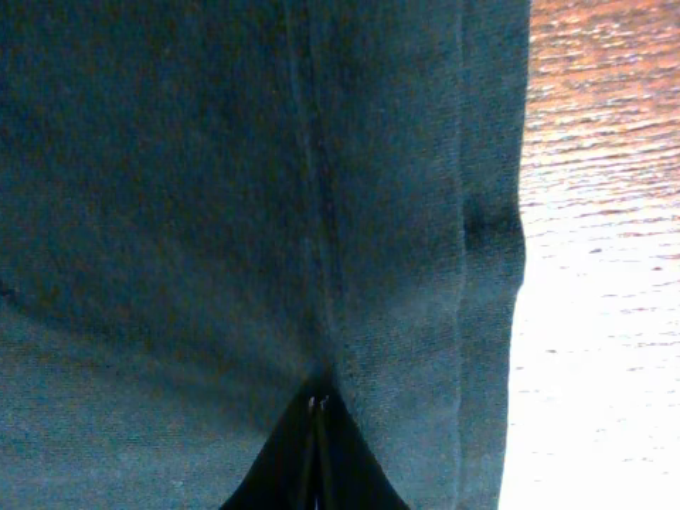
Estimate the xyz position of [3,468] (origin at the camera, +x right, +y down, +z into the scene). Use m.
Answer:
(-0.081, 0.051, 0.105)

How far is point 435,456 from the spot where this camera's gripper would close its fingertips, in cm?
2.9

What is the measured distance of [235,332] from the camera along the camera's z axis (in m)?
0.09

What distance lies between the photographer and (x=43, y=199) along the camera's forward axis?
79 millimetres

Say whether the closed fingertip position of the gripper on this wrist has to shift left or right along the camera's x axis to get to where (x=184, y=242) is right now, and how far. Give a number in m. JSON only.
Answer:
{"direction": "left", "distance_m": 0.023}

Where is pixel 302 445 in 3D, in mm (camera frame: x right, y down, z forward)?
(-6, 29, 71)

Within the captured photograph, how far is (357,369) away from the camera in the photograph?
0.300ft

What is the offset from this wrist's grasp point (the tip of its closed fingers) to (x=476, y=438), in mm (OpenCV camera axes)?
(34, 5, 5)

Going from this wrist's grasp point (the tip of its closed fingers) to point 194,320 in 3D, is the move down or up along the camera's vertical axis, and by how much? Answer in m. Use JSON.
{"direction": "up", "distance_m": 0.022}

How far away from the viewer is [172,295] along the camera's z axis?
8.7cm

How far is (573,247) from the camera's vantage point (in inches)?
3.20

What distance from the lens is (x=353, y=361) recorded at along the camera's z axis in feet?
0.30

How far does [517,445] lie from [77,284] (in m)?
0.10

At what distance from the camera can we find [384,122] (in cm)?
7.3

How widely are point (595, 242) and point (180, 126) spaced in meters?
0.07

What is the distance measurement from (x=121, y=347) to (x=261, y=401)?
31mm

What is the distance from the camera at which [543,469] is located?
0.339 feet

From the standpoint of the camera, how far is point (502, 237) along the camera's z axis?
8.0cm

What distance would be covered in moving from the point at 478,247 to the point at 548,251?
0.01 meters

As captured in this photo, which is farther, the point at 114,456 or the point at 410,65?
the point at 114,456

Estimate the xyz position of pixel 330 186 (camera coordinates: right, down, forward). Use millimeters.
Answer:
(-2, -12, 78)

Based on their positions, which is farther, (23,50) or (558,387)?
(558,387)

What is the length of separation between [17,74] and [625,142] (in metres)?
0.10

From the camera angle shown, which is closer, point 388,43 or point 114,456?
point 388,43

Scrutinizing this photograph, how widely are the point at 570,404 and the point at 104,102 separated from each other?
0.341 ft
